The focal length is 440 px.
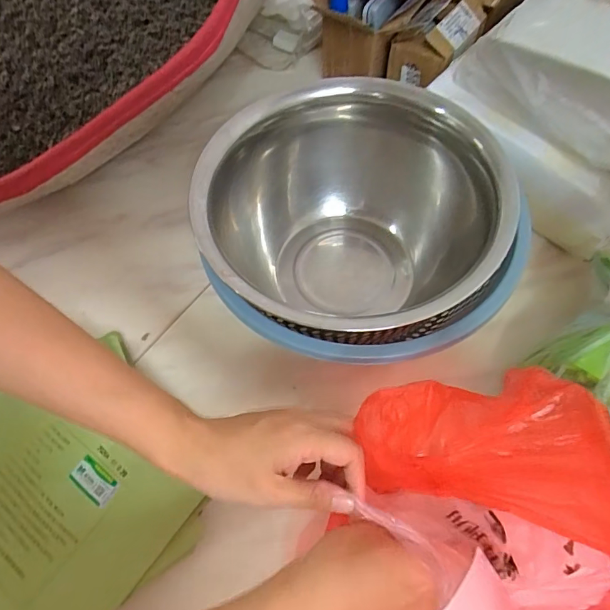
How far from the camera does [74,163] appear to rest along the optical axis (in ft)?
1.51

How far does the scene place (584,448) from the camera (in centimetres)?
19.6

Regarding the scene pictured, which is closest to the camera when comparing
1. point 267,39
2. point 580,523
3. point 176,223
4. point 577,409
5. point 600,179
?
point 580,523

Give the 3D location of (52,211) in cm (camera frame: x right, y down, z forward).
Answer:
(-32.8, -12.1, 56.8)

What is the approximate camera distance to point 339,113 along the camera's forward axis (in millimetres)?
488

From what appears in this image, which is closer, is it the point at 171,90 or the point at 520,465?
the point at 520,465

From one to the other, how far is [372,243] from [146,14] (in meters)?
0.42

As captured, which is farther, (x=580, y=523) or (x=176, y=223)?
(x=176, y=223)

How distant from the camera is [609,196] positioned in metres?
0.44

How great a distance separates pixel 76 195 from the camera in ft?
1.93

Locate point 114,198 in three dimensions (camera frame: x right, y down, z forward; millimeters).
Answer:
(-259, -145, 594)

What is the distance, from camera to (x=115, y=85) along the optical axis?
575mm

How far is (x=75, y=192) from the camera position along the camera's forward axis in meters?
0.59

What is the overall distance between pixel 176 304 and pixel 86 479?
21.0 cm

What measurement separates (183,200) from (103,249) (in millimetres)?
124

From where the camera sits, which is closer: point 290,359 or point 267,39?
point 290,359

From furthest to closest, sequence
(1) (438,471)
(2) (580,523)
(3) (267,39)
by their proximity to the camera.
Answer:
(3) (267,39), (1) (438,471), (2) (580,523)

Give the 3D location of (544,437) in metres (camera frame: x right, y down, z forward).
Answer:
(0.114, 0.063, 0.208)

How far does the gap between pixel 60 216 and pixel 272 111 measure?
31.6cm

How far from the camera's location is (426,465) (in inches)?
9.27

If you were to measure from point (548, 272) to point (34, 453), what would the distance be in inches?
22.75

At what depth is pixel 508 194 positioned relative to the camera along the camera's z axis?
36.4cm

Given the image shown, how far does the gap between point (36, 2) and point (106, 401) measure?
22.50 inches
